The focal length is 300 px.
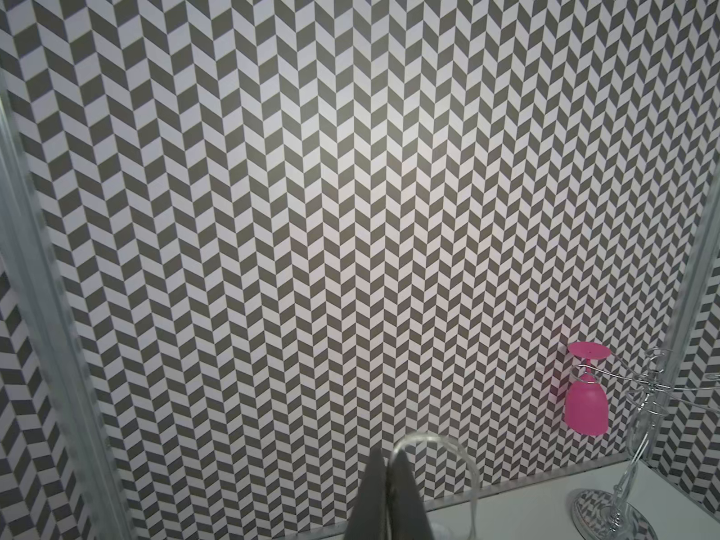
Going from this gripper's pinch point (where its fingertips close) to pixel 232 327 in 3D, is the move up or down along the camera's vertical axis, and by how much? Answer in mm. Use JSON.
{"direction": "down", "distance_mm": 36}

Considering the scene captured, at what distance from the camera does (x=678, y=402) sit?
695 mm

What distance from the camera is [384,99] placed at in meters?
0.45

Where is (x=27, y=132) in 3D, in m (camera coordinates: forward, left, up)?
(0.383, 0.403, 0.156)

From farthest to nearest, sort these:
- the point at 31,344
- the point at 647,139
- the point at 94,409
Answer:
the point at 647,139, the point at 94,409, the point at 31,344

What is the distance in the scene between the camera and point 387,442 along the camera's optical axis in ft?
1.99

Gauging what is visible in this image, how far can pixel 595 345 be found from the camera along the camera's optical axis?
59.9 centimetres

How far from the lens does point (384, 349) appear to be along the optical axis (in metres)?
0.56

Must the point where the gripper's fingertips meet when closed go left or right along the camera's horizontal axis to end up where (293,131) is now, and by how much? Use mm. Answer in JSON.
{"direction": "left", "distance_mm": 97}

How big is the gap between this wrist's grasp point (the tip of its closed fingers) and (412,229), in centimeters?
44.1

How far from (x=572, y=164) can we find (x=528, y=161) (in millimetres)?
86

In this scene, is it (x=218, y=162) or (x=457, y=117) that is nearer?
(x=218, y=162)

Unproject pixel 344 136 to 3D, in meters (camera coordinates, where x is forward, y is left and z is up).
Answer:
(0.456, 0.021, 0.185)

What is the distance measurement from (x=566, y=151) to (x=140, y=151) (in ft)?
2.16

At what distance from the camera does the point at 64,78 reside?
1.246 feet

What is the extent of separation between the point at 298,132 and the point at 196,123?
135 millimetres

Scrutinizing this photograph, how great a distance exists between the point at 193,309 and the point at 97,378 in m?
0.17

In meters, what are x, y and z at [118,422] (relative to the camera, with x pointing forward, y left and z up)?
(0.489, 0.392, -0.233)

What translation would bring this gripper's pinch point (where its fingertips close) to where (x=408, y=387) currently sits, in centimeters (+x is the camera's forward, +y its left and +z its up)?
(49.2, -9.5, -16.3)

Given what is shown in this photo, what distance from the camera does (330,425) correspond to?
0.58 metres

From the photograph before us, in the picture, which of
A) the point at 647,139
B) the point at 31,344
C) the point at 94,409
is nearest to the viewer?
the point at 31,344

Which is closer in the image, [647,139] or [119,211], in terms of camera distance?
[119,211]

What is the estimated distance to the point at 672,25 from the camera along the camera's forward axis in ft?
1.62

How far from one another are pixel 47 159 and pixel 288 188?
0.29 m

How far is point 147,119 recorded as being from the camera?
407 mm

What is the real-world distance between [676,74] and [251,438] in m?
0.96
